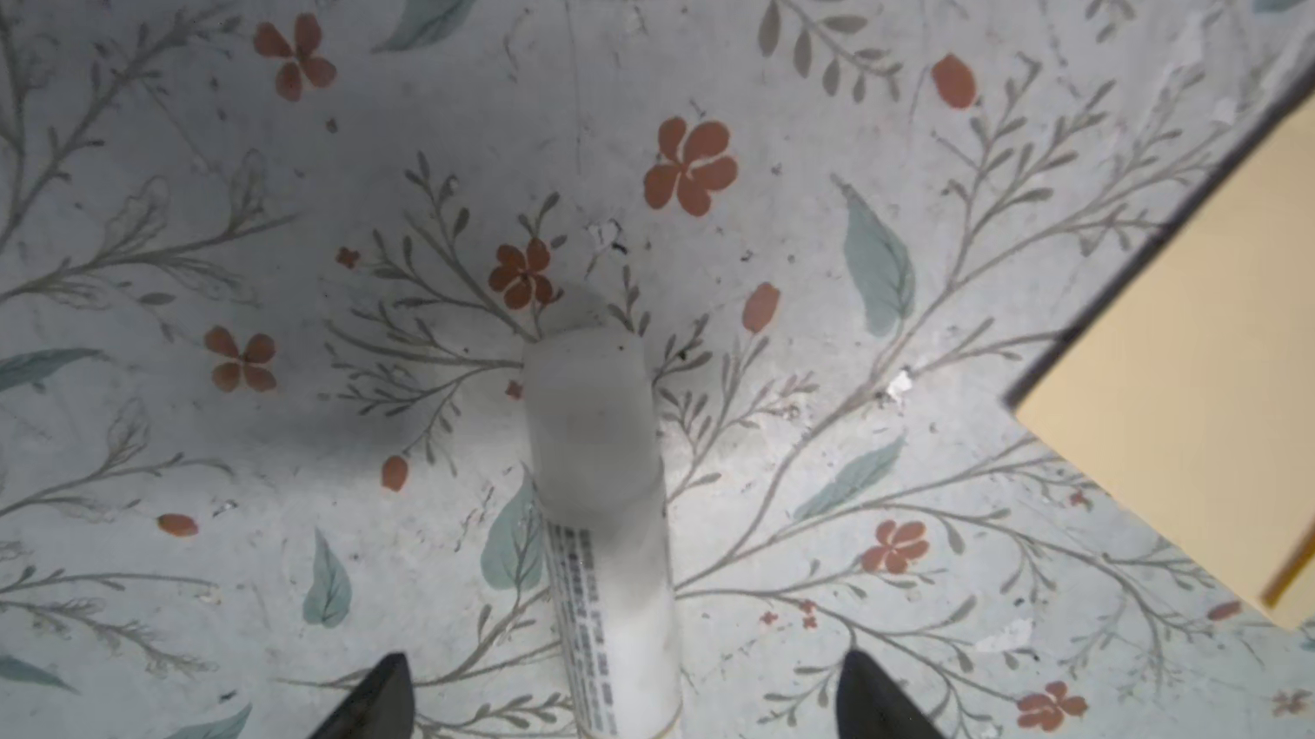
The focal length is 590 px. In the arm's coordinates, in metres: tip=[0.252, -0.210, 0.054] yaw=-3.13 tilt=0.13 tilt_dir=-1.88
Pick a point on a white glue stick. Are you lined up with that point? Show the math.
White glue stick: at (606, 553)
Going straight down, the gripper lands at: (613, 612)
Offset right in the image ~ -0.002 m
Offset up in the image ~ 0.013 m
Image right, in the arm's axes = (cos(yaw), sin(yaw)) = (cos(-3.13), sin(-3.13)) = (-1.000, -0.012)
Image up, in the arm's axes = (-sin(yaw), cos(yaw)) = (0.012, -1.000)
Move = offset right * image right + offset up * image up = -0.002 * (-1.000, -0.012) + 0.013 * (0.012, -1.000) = (0.002, -0.013) m
Target = tip + move = (0.252, -0.210) + (0.002, -0.013) = (0.254, -0.223) m
Length of the move = sqrt(0.002**2 + (-0.013)**2) = 0.013 m
Lined up (within 0.02 m)? 0.013 < 0.02, so yes
